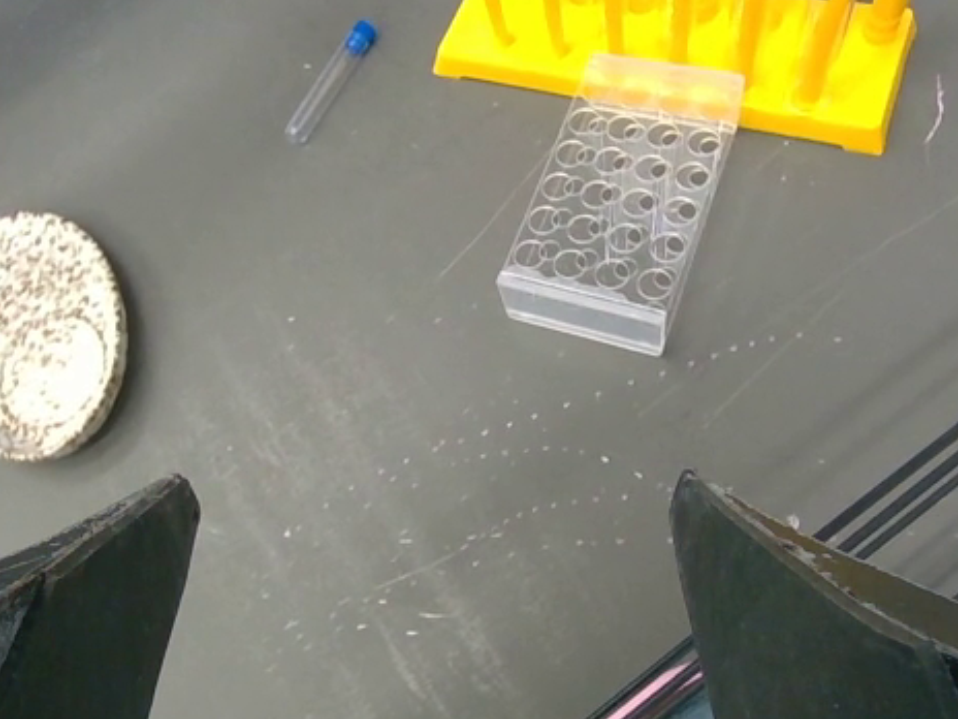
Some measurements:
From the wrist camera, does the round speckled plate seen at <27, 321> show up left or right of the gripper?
left

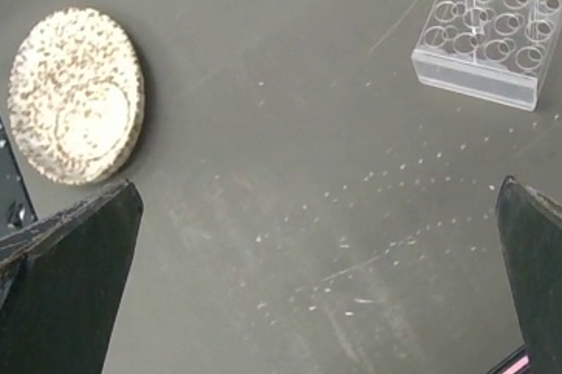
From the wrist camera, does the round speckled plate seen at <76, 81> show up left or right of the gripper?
left

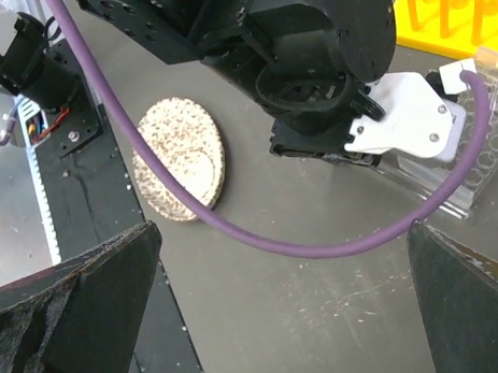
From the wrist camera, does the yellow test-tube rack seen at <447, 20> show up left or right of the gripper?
right

